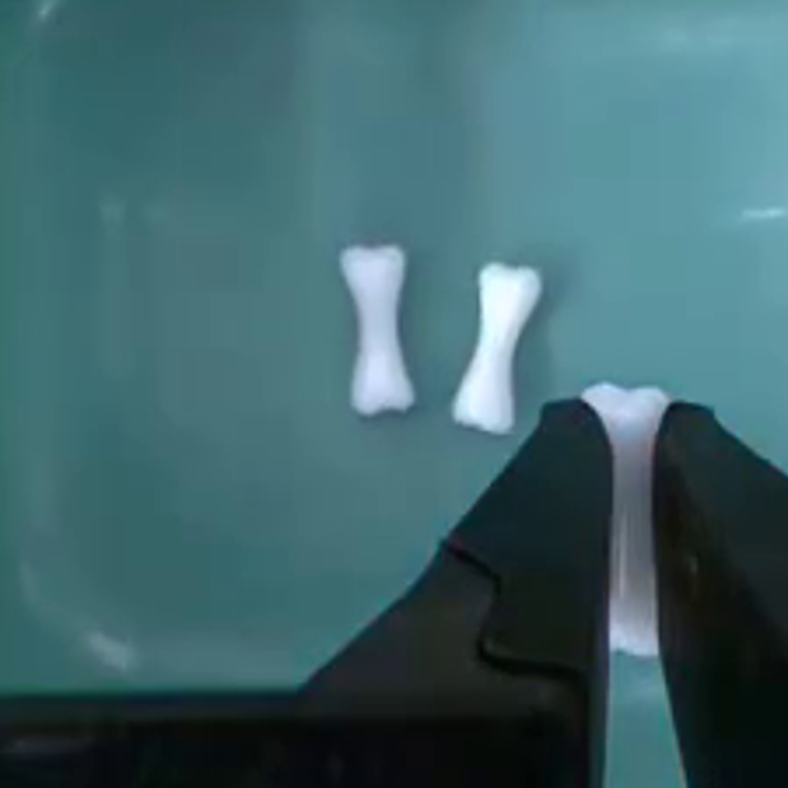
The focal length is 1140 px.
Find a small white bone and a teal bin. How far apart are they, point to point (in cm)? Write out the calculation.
Small white bone: pixel (485, 408), depth ≈ 17.0 cm
Teal bin: pixel (40, 40), depth ≈ 17.0 cm
Difference in the image plane ≈ 8.7 cm
Depth difference = 17.0 − 17.0 = 0.0 cm
Straight-line distance = √(difference in the image plane² + depth difference²) = √(8.7² + 0.0²) = 8.7 cm
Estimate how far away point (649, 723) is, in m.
0.171
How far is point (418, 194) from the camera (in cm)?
17.1
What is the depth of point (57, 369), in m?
0.177
